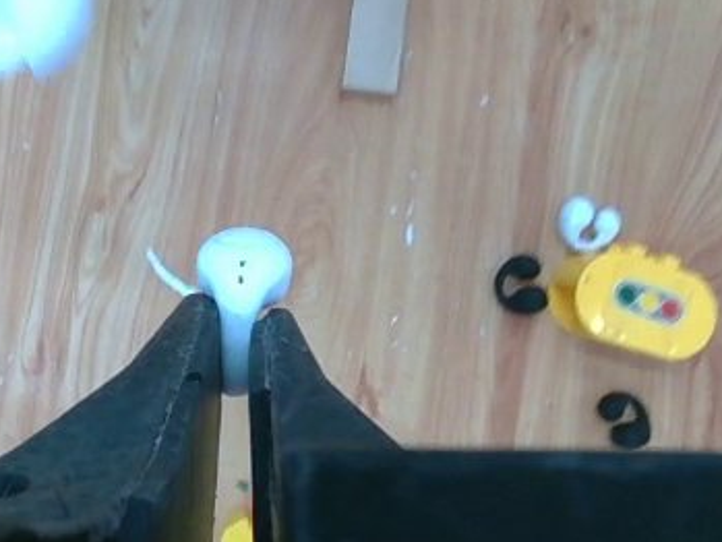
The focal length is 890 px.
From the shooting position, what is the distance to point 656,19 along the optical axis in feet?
1.38

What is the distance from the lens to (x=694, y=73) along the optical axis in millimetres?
425

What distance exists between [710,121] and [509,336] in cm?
13.9

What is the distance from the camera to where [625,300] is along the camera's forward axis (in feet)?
1.27

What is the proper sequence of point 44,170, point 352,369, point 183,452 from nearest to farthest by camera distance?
point 183,452 → point 44,170 → point 352,369

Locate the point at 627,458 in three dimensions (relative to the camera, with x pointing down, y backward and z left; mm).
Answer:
(7, -36, -10)

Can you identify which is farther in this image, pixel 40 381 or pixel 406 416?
pixel 406 416

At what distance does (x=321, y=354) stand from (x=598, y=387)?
5.06 inches

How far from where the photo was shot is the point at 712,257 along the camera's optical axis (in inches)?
16.90

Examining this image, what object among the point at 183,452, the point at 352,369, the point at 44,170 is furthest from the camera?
the point at 352,369

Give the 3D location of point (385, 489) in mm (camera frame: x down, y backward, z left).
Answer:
(8, -34, -1)

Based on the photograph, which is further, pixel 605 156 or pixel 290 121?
pixel 605 156

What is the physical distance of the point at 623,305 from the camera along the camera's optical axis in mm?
387

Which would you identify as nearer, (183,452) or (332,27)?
(183,452)

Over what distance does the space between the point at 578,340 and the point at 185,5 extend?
0.763ft

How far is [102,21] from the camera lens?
14.74 inches

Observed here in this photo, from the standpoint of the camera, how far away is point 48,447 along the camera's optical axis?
8.5cm

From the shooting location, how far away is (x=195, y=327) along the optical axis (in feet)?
0.43

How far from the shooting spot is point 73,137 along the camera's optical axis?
1.226 ft

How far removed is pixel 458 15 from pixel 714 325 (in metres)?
0.19

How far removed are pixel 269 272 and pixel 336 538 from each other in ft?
0.37

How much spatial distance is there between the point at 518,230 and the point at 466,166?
0.04 m

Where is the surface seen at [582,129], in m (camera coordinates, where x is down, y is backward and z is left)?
(-0.066, -0.416, -0.100)
